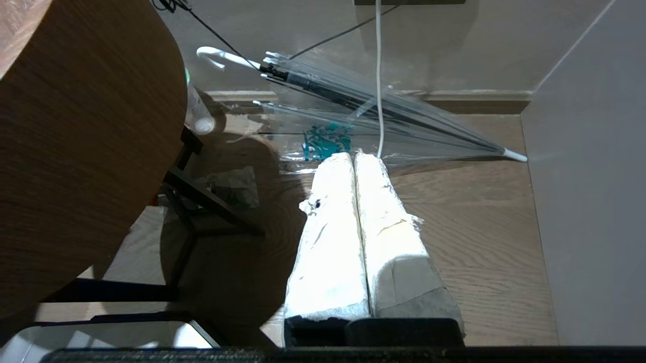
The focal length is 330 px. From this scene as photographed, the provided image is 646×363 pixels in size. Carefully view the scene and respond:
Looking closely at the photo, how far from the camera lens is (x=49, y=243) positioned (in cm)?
23.6

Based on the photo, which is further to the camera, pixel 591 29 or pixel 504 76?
pixel 504 76

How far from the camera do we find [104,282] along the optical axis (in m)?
0.47

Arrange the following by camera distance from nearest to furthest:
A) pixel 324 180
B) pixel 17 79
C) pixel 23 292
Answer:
pixel 324 180 → pixel 17 79 → pixel 23 292

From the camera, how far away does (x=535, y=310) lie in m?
0.66

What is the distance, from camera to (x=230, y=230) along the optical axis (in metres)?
0.72

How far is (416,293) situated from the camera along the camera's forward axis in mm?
71

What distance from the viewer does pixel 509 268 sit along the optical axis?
67.8 centimetres

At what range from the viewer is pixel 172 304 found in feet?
2.29

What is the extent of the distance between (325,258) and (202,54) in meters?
0.64

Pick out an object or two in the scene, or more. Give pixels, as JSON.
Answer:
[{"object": "clear folded umbrella", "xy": [364, 101]}, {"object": "white cable", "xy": [378, 75]}]

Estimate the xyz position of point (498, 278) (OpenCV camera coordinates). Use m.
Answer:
(0.367, 0.197, 0.675)

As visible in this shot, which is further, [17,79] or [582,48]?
[582,48]

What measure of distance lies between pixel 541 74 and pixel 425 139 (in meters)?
0.27

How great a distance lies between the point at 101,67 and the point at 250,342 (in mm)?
602

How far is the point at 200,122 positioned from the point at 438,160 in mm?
586

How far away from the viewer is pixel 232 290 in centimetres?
69.5

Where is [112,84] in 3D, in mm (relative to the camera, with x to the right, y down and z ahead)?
(-154, -73, 234)
